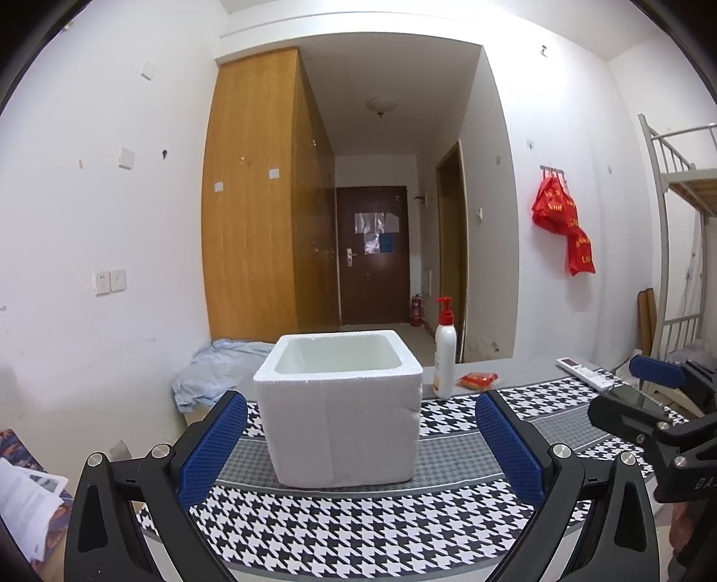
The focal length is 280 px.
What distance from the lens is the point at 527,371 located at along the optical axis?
1.909ft

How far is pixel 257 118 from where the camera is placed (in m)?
1.29

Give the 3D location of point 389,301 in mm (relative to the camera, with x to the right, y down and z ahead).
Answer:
(422, -143, 4078)

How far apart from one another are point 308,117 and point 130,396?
7.090ft

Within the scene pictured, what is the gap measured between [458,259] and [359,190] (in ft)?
6.17

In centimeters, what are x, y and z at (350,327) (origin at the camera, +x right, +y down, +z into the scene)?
(-14.7, 23.5, 387.6)

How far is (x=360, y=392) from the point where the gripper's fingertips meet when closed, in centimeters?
14.8

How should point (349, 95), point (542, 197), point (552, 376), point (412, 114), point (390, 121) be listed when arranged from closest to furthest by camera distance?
1. point (552, 376)
2. point (542, 197)
3. point (349, 95)
4. point (412, 114)
5. point (390, 121)

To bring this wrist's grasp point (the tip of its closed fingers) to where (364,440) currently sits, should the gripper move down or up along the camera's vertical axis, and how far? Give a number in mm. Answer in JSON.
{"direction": "down", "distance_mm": 108}

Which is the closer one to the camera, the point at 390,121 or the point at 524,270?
the point at 524,270

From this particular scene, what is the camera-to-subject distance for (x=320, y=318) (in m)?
2.37

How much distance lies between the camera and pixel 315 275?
2162 mm

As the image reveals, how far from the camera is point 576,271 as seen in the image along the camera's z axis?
4.186 feet

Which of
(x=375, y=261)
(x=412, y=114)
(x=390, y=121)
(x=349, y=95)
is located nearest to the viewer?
(x=349, y=95)

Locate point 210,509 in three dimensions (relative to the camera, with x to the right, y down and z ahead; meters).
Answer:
(-0.186, 0.245, 0.237)

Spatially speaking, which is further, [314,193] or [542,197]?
[314,193]

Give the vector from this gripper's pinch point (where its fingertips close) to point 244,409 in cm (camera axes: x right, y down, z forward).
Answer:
(-5.0, 0.7, -2.5)

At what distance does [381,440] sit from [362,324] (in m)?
3.77

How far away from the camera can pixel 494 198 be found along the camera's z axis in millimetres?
1560

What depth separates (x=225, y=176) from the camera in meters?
1.37

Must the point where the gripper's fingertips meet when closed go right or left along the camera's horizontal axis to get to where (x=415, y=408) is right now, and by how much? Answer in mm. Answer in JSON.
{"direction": "right", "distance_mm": 60}

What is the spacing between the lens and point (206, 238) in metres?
1.44

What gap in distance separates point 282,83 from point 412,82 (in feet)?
3.78

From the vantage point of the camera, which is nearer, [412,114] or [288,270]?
[288,270]

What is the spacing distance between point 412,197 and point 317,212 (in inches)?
81.55

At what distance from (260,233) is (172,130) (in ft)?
2.71

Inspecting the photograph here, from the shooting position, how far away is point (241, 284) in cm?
150.1
